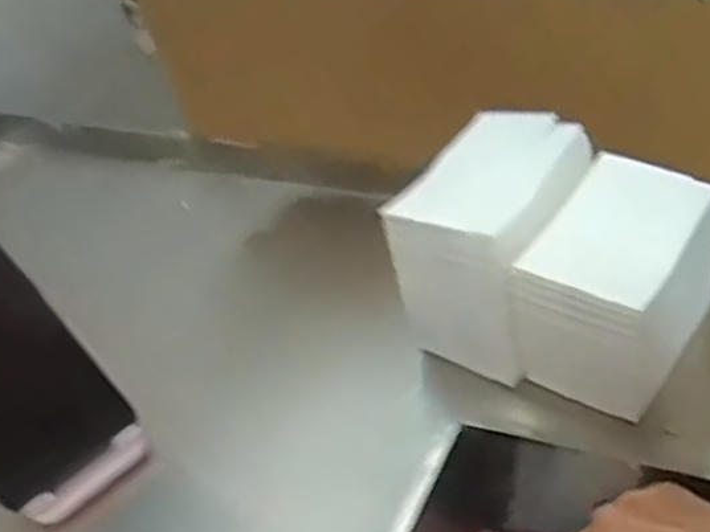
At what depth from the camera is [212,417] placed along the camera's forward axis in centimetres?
66.8

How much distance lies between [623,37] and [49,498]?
0.397 metres

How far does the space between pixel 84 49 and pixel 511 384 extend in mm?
570

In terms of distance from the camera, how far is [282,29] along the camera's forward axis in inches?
22.10

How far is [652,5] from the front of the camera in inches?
16.74

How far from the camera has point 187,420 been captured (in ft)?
2.182

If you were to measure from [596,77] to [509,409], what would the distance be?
0.206 meters

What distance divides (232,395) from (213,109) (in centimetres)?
21.7

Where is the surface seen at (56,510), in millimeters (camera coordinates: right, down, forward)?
(-151, 130, 468)

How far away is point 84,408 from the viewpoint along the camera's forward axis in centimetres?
46.4

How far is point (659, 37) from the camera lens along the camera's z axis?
44.0 centimetres

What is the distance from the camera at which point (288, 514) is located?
659mm

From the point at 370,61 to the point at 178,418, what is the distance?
0.310 meters

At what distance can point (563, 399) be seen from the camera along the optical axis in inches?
17.29

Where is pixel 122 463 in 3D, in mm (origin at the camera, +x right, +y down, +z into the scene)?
(-123, 110, 485)

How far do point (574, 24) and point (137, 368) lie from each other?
0.408 m

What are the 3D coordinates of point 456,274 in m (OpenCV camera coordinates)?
(0.053, 0.004, 0.411)

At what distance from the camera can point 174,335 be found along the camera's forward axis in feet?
2.188
